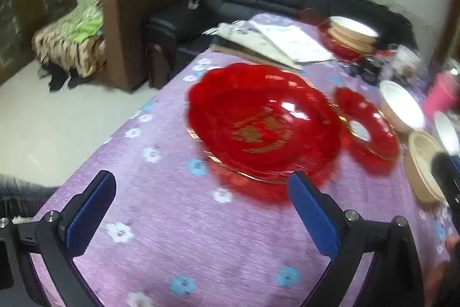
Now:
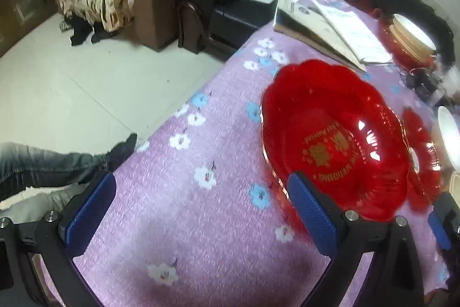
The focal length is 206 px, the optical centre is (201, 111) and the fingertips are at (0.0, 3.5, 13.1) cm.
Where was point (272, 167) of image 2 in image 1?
[204, 145]
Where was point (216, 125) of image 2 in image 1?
[160, 120]
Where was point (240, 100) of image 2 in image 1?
[179, 102]
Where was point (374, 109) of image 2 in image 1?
[300, 92]
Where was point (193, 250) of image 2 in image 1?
[144, 211]
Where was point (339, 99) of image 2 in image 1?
[265, 91]
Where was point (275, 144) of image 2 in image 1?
[205, 128]
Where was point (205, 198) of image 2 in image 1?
[151, 169]
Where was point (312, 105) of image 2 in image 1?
[240, 98]
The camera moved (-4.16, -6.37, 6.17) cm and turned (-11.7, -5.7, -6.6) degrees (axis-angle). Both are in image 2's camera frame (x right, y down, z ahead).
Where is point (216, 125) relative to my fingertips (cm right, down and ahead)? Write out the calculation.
Same point in image 1: (160, 120)
Lens distortion: small
With the camera's turn undone = (160, 120) rotated by (11.7, 5.7, 6.6) degrees = (182, 74)
Shift in y = 74 - 125 = -51 px
Pixels from centre = 74 - 111 = -37 px
Depth = (focal length × move down - pixels from centre × move ahead) / shift = (206 × (-6.37) - (-37) × 6.17) / (-51) = (-1312.22 - (-228.29)) / (-51) = -1083.93 / (-51) = 21.3 cm
Right of the camera = (x - centre x) × depth / focal length = (216 - 201) × 21.3 / 206 = 1.6 cm
Down from the camera = (y - centre y) × depth / focal length = (125 - 111) × 21.3 / 206 = 1.4 cm
Offset = (right, down, depth) - fingertips = (1.6, 1.4, 21.3) - (0.0, 3.5, 13.1) = (1.6, -2.1, 8.2) cm
Between the fingers? no
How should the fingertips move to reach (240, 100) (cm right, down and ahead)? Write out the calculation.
Same point in image 1: (179, 102)
Lens distortion: small
With the camera's turn undone = (179, 102) rotated by (11.7, 5.7, 6.6) degrees = (203, 58)
Shift in y = 58 - 100 = -42 px
Pixels from centre = 58 - 111 = -53 px
Depth = (focal length × move down - pixels from centre × move ahead) / shift = (206 × (-6.37) - (-53) × 6.17) / (-42) = (-1312.22 - (-327.01)) / (-42) = -985.21 / (-42) = 23.5 cm
Right of the camera = (x - centre x) × depth / focal length = (240 - 201) × 23.5 / 206 = 4.4 cm
Down from the camera = (y - centre y) × depth / focal length = (100 - 111) × 23.5 / 206 = -1.3 cm
Offset = (right, down, depth) - fingertips = (4.4, -1.3, 23.5) - (0.0, 3.5, 13.1) = (4.4, -4.8, 10.4) cm
Between the fingers? no
